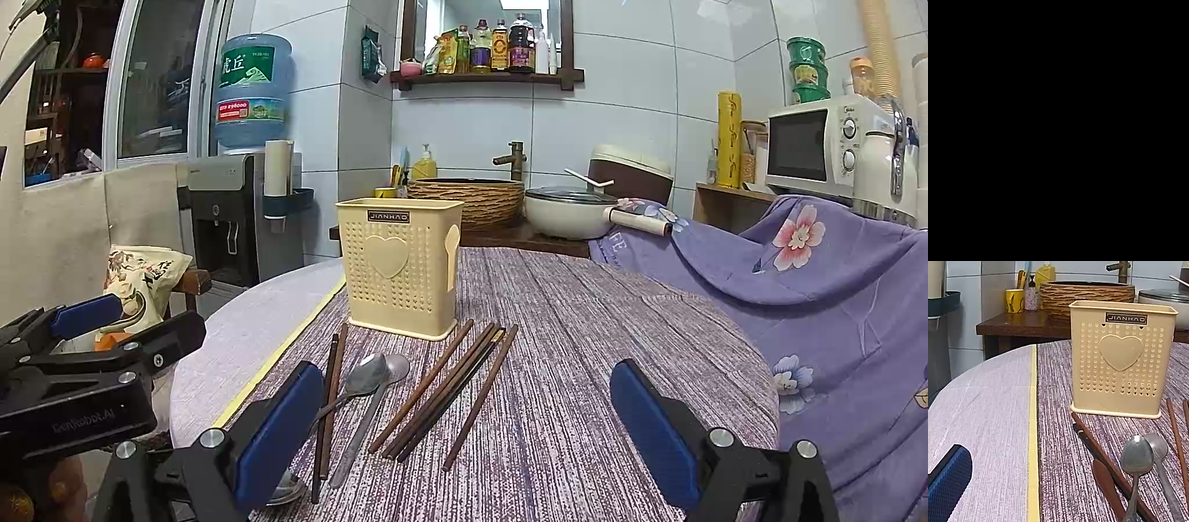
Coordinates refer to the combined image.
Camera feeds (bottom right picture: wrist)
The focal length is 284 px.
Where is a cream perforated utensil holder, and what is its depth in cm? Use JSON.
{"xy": [1123, 360], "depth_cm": 37.5}
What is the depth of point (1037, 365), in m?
0.580
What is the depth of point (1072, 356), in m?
0.386
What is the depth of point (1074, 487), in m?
0.263
